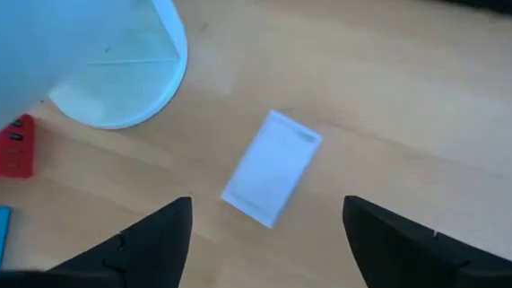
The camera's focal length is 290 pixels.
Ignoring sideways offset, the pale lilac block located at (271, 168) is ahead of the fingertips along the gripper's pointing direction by 6.5 centimeters.
